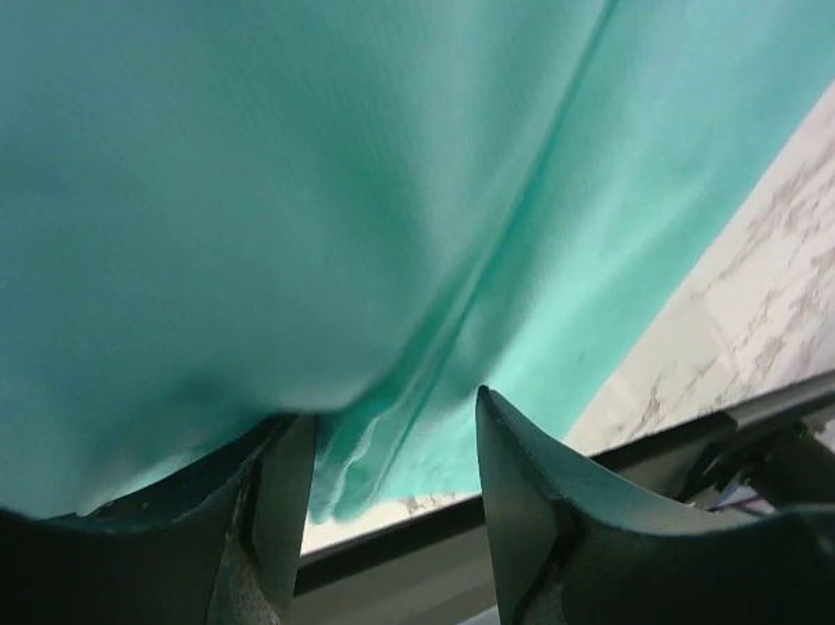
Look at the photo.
**Question:** Tell the distance of the fingers tips to the teal cloth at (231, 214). Measure in metres. Reply in plain English.
**Answer:** From the end effector fingertips to the teal cloth it is 0.069 meters.

